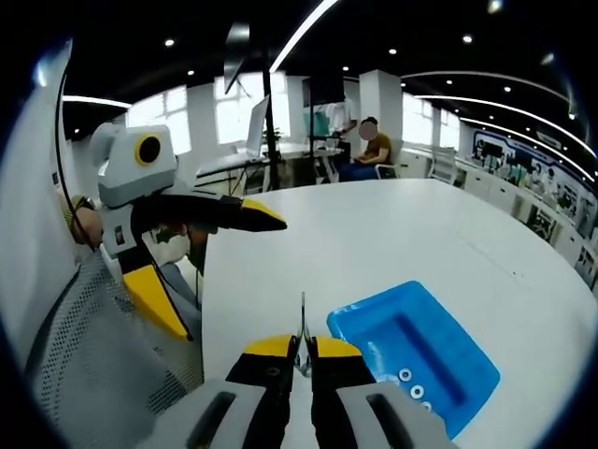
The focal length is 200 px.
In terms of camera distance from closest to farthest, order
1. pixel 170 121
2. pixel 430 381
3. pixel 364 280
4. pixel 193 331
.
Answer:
pixel 430 381 → pixel 193 331 → pixel 364 280 → pixel 170 121

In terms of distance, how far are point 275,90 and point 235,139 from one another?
1375 millimetres

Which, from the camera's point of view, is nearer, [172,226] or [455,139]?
[172,226]

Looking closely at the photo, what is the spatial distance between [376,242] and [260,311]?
0.845 feet

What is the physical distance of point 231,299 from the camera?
263 mm

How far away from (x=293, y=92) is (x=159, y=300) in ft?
15.09

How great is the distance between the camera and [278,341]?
0.09 m

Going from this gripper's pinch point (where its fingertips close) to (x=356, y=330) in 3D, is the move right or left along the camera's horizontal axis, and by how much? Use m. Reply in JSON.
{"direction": "right", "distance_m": 0.058}

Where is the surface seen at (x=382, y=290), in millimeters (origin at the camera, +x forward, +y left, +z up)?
(266, -118, -74)

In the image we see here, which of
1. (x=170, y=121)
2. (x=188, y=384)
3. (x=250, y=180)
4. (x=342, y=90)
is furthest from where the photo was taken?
(x=170, y=121)

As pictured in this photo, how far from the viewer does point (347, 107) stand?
6.461ft

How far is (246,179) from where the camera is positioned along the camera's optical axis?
2.15m

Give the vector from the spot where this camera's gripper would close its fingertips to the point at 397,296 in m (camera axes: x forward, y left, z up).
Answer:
(0.077, -0.106, -0.004)

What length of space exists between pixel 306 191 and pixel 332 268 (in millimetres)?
415

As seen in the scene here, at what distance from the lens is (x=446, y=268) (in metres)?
0.29

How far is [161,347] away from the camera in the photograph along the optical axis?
166 millimetres

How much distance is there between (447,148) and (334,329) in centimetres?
292.3

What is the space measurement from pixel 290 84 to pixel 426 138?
3933 mm

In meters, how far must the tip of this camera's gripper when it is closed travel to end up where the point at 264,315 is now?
0.13

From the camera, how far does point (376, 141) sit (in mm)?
1930

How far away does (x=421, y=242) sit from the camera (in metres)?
0.37

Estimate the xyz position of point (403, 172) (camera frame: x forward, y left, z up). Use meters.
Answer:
(2.892, -1.715, 1.139)

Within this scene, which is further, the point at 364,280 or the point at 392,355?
the point at 364,280

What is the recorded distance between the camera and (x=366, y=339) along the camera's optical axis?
19.9 centimetres

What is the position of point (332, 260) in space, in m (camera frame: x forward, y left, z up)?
(0.335, -0.052, -0.035)

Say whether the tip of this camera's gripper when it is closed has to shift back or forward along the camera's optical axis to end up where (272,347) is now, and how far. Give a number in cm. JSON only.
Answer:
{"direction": "back", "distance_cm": 4.2}

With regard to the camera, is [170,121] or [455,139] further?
[455,139]
